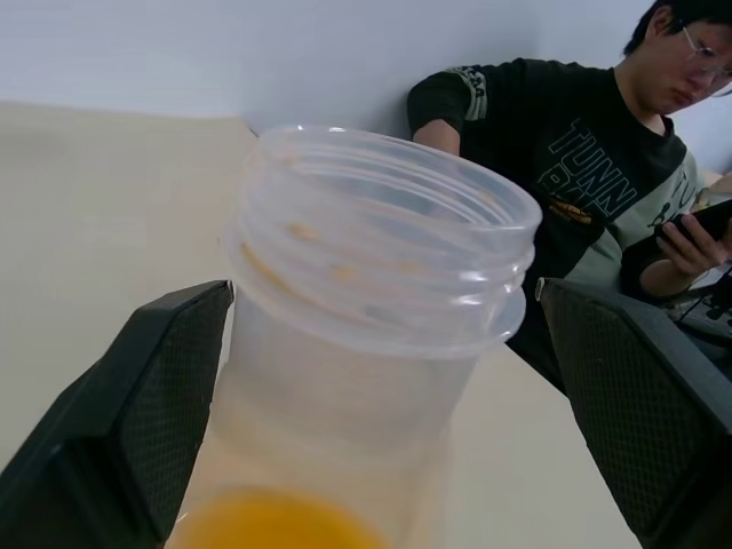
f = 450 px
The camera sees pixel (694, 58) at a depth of 31 in.
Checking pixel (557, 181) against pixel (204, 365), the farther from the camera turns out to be pixel (557, 181).
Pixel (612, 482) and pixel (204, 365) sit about 3 in from each other.
